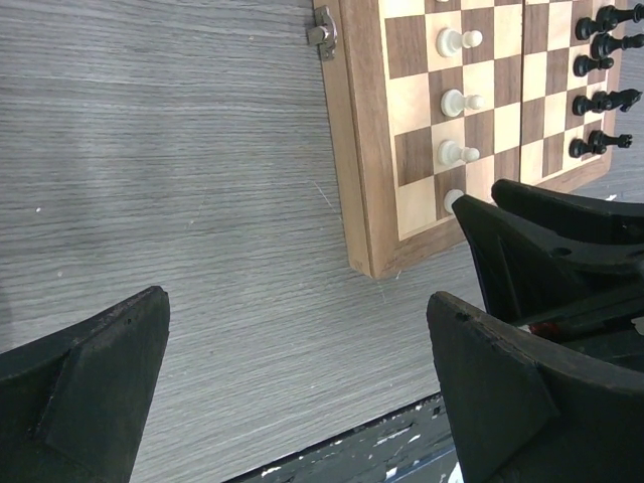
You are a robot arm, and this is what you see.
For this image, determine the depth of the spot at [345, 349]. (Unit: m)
Close to 0.302 m.
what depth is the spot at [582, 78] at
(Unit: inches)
Somewhere near 13.7 in.
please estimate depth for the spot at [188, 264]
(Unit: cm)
The camera is 22.4 cm from the spot at [188, 264].
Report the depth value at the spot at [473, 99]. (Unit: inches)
10.7 in or so.
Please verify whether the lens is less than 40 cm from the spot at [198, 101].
yes
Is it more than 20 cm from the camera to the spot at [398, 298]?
yes
